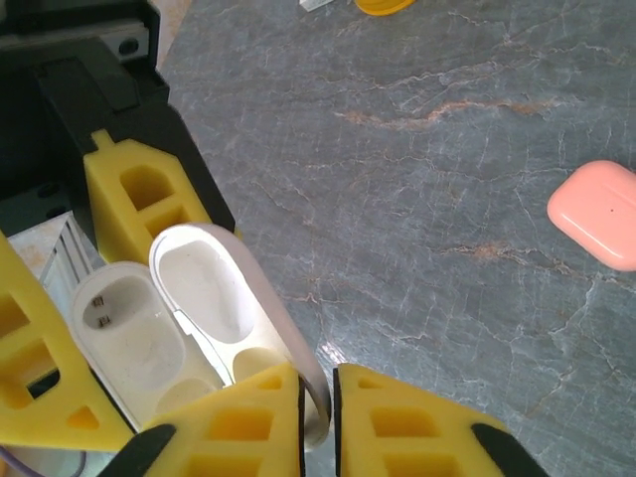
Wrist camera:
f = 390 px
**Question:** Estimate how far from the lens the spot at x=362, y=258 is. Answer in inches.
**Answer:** About 12.4 in.

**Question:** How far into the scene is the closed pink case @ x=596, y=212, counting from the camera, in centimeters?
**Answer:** The depth is 20.9 cm.

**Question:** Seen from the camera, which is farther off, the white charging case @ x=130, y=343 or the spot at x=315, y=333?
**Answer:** That's the spot at x=315, y=333.

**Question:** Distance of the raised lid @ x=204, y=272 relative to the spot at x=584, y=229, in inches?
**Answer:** It's about 8.3 in.

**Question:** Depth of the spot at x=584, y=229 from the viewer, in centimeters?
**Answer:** Estimated at 21.2 cm.

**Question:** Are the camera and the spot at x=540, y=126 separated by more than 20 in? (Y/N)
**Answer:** N.

